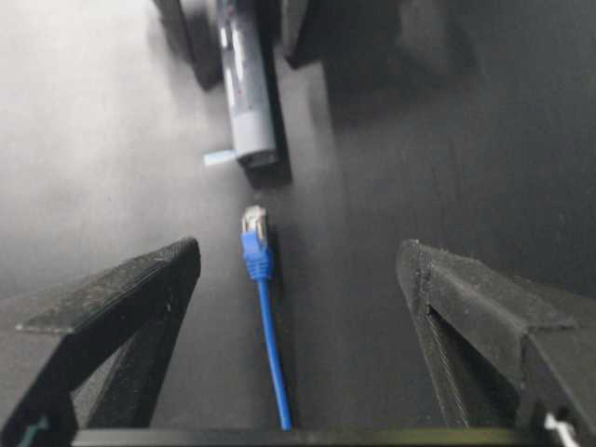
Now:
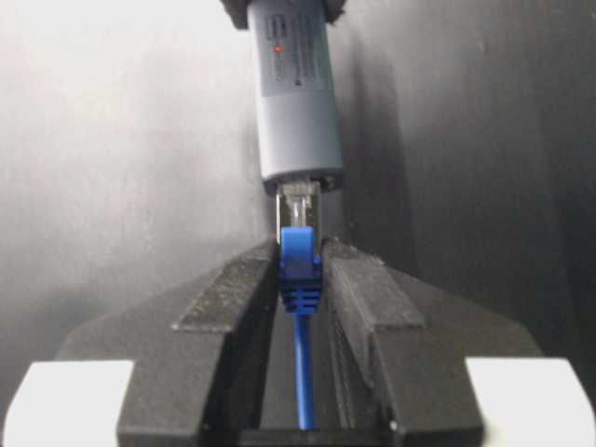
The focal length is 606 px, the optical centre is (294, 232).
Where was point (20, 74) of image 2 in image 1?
[20, 33]
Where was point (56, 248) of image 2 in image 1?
[56, 152]
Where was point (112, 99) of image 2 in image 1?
[90, 45]
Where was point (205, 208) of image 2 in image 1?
[163, 114]
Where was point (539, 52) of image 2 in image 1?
out of view
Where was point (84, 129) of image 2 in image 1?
[71, 68]
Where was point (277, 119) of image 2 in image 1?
moved
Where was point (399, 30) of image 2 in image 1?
out of view
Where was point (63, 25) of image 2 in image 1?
out of view
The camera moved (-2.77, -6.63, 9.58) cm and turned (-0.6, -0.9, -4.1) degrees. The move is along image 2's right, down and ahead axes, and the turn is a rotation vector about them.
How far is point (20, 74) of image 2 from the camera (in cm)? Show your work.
Match in image 1: (20, 33)
Lens distortion: small
Corrected for the turn = (20, 33) rotated by (0.6, 0.9, 4.1) degrees = (45, 9)
Parallax in y = 9 - 74 = -65 px
Pixels from centre = 9 - 232 = -223 px
Depth = (focal length * move down - pixels from centre * move ahead) / parallax = (606 * (-6.63) - (-223) * 9.58) / (-65) = (-4017.78 - (-2136.34)) / (-65) = -1881.44 / (-65) = 28.9 cm
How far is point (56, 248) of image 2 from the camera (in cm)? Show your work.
Match in image 1: (56, 152)
Lens distortion: small
Corrected for the turn = (56, 152) rotated by (0.6, 0.9, 4.1) degrees = (73, 130)
Parallax in y = 130 - 248 = -118 px
Pixels from centre = 130 - 232 = -102 px
Depth = (focal length * move down - pixels from centre * move ahead) / parallax = (606 * (-6.63) - (-102) * 9.58) / (-118) = (-4017.78 - (-977.16)) / (-118) = -3040.62 / (-118) = 25.8 cm
